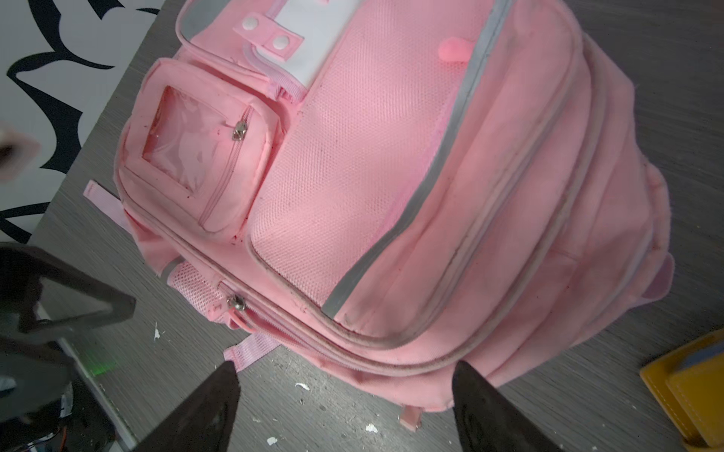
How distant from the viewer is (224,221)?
19.3 centimetres

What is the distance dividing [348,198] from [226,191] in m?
0.104

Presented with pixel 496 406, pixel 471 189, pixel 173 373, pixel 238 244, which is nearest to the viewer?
pixel 496 406

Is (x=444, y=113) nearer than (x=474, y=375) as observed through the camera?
No

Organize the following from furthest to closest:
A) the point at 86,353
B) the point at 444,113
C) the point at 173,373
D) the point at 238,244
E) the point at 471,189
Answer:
the point at 86,353
the point at 173,373
the point at 238,244
the point at 444,113
the point at 471,189

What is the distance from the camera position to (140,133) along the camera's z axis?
0.766 feet

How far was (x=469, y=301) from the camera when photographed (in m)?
0.133

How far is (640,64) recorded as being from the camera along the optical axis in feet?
0.743

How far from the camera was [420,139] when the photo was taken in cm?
15.3

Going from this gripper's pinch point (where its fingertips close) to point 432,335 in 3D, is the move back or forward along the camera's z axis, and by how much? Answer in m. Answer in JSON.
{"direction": "forward", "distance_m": 0.037}

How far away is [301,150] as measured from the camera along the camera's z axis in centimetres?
17.2

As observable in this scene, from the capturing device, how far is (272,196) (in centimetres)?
17.2

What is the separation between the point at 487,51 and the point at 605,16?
0.771ft

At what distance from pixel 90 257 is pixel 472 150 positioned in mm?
521

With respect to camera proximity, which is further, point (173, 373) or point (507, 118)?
point (173, 373)

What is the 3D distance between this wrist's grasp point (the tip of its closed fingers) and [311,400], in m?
0.200

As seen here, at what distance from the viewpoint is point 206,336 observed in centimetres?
30.2

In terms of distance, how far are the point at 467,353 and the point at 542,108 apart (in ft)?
0.397

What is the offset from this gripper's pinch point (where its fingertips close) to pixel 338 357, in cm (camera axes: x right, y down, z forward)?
(-0.4, 1.6, 4.5)

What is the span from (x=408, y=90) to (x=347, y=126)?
0.142ft

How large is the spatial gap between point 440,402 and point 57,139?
68.2 cm

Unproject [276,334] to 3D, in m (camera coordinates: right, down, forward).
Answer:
(-0.047, 0.068, 0.171)

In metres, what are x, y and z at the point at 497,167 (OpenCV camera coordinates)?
(0.075, -0.028, 0.126)

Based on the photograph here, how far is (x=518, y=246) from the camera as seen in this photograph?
133mm

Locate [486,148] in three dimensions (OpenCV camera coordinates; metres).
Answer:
(0.072, -0.038, 0.130)

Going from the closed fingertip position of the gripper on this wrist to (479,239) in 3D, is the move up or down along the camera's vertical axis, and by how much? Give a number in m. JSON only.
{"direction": "up", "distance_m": 0.045}
